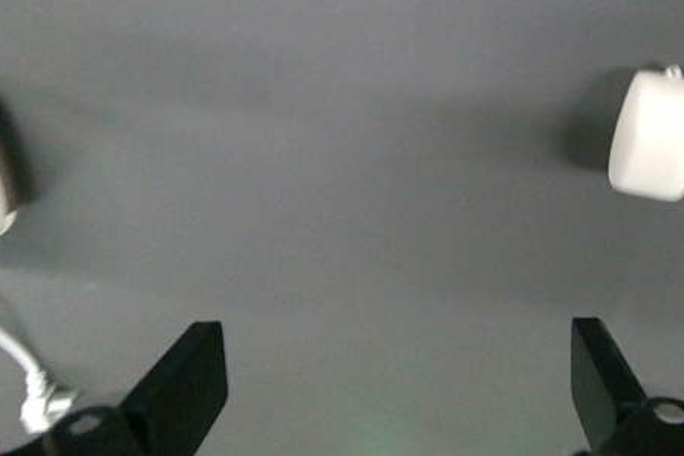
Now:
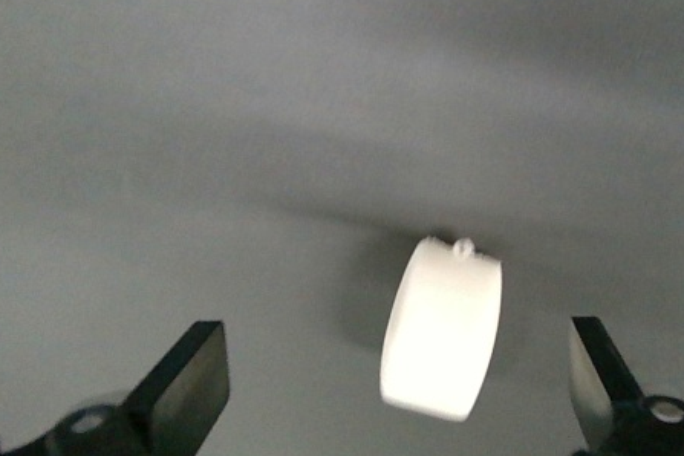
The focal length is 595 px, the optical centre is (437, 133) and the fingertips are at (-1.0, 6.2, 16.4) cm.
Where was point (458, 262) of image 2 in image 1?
[674, 80]
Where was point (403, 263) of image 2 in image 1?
[621, 93]
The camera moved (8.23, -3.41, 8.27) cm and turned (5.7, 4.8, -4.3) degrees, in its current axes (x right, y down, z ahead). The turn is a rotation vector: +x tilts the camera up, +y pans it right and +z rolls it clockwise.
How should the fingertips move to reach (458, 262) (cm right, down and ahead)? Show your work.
Same point in image 1: (674, 80)
Lens distortion: small
With the camera's turn undone = (674, 80) rotated by (-5.7, -4.8, 4.3) degrees = (618, 155)
Parallax in x = 618 − 458 = 160 px
Pixels from centre = 618 − 437 = 181 px
Depth = (focal length × move right − pixels from centre × move ahead) ÷ parallax = (595 × 8.23 − 181 × 8.27) ÷ 160 = (4896.85 − 1496.87) ÷ 160 = 3399.98 ÷ 160 = 21.2 cm
Right of the camera = (x − centre x) × depth ÷ focal length = (458 − 437) × 21.2 ÷ 595 = 0.7 cm
Down from the camera = (y − centre y) × depth ÷ focal length = (262 − 133) × 21.2 ÷ 595 = 4.6 cm
From the fingertips = (right, down, depth) − fingertips = (0.7, 4.6, 21.2) − (-1.0, 6.2, 16.4) = (1.7, -1.6, 4.8) cm
Between the fingers? no
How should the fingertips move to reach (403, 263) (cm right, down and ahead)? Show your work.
Same point in image 1: (621, 93)
Lens distortion: small
With the camera's turn undone = (621, 93) rotated by (-5.7, -4.8, 4.3) degrees = (568, 164)
Parallax in x = 568 − 403 = 165 px
Pixels from centre = 568 − 437 = 131 px
Depth = (focal length × move right − pixels from centre × move ahead) ÷ parallax = (595 × 8.23 − 131 × 8.27) ÷ 165 = (4896.85 − 1083.37) ÷ 165 = 3813.48 ÷ 165 = 23.1 cm
Right of the camera = (x − centre x) × depth ÷ focal length = (403 − 437) × 23.1 ÷ 595 = -1.3 cm
Down from the camera = (y − centre y) × depth ÷ focal length = (263 − 133) × 23.1 ÷ 595 = 5.0 cm
From the fingertips = (right, down, depth) − fingertips = (-1.3, 5.0, 23.1) − (-1.0, 6.2, 16.4) = (-0.3, -1.2, 6.7) cm
Between the fingers? no
